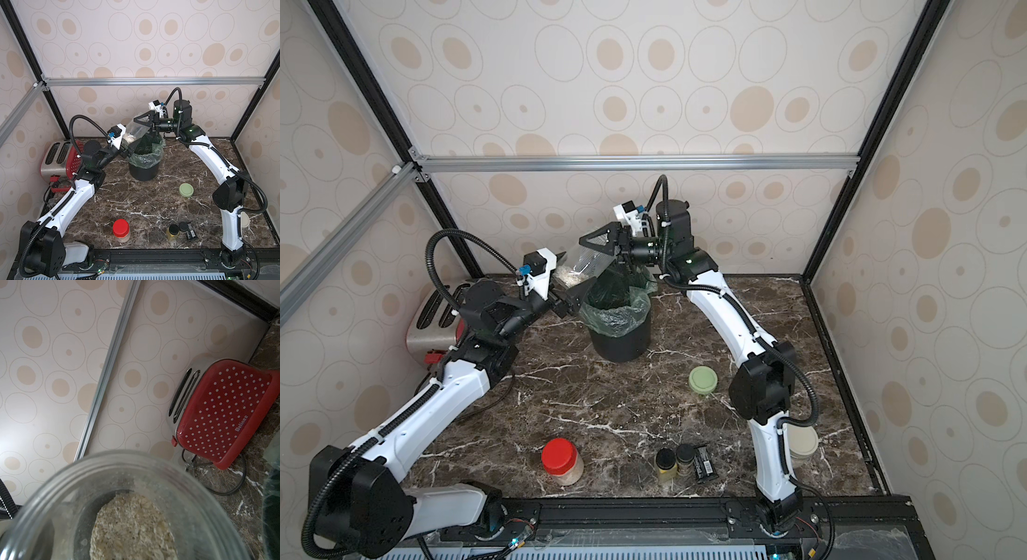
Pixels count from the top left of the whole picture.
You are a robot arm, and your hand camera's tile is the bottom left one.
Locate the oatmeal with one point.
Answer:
[132, 533]

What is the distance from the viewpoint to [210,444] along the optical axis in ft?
1.602

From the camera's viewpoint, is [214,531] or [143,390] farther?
[143,390]

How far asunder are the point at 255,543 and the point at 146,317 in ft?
2.044

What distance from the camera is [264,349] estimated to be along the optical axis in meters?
0.545

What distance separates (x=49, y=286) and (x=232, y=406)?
0.586 metres

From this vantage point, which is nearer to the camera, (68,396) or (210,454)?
(210,454)

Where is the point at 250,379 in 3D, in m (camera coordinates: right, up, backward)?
(0.263, 0.091, -0.439)

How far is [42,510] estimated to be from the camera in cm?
6.1

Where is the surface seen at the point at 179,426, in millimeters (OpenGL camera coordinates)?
(105, -17, -484)

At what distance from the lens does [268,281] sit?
484mm

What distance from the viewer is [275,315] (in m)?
0.564

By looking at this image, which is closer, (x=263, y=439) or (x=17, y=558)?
(x=17, y=558)

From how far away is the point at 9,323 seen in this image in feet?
1.543

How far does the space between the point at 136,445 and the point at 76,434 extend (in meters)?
0.243

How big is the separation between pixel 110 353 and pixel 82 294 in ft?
0.562

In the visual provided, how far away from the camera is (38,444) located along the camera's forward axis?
1.992 feet

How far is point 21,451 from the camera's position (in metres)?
0.603
